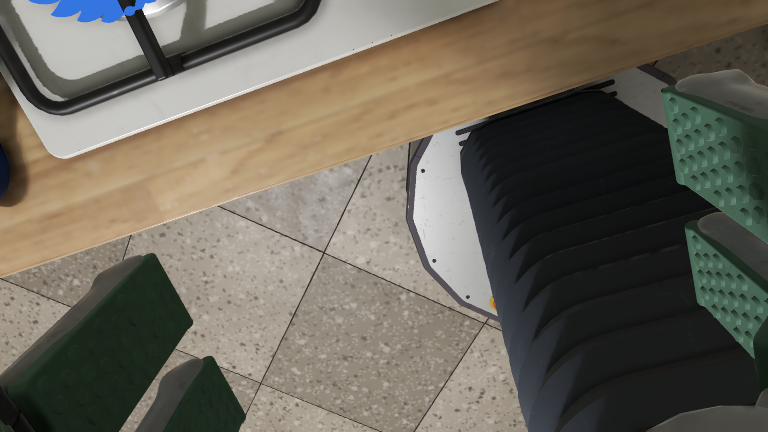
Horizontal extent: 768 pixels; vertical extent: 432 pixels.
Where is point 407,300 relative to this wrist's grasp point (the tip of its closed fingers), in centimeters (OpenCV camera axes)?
(5.3, 21.1, 136.9)

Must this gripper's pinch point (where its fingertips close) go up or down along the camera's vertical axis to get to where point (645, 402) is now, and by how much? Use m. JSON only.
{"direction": "down", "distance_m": 0.102}

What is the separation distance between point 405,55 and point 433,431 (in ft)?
4.91

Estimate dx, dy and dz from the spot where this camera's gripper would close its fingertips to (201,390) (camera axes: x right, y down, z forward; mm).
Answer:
(-51, 27, 3)

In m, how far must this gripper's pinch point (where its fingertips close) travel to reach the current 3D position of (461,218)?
1.00

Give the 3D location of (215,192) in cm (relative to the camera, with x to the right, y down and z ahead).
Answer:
(-12.5, -1.7, 41.8)

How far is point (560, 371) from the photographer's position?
0.41 metres

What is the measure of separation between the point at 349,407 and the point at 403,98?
1.42 meters

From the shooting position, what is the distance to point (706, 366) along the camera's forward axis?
13.83 inches

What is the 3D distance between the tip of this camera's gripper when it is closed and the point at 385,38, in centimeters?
26.8

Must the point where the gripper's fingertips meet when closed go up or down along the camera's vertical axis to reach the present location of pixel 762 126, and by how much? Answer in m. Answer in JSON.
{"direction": "up", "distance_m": 0.026}

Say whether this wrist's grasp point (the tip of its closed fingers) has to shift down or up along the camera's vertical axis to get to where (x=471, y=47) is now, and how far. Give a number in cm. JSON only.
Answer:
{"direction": "up", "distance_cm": 12.4}

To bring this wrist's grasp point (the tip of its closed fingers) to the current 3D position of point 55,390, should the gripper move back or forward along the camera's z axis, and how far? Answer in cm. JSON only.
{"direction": "back", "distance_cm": 3.5}

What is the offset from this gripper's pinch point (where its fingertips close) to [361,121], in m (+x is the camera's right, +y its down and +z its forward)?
(-0.025, -0.079, 0.264)

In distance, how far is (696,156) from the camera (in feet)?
0.33

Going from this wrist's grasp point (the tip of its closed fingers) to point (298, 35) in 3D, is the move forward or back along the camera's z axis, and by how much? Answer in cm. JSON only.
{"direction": "forward", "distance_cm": 23.8}

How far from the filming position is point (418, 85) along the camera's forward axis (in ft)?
1.25

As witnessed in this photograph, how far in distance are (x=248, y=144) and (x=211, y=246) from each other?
3.691 ft

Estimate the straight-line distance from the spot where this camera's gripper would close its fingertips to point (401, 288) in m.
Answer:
1.37

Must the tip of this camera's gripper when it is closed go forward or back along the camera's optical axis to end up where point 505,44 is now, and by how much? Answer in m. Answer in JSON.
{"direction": "forward", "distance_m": 0.239}
